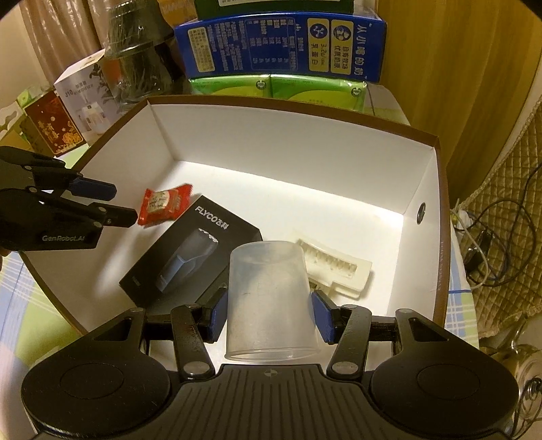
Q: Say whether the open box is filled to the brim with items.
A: No, the open box holds only a few items and much of its bottom is bare.
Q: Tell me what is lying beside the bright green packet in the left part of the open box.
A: The packet in the left part of the open box is red, not green, and a black box lies beside it.
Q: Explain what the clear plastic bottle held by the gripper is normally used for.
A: A plastic bottle like that is normally used for holding liquids.
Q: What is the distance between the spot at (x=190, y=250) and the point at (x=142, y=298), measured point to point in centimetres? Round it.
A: 6 centimeters
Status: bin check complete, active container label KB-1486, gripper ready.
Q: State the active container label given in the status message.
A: The active container label is KB-1486.
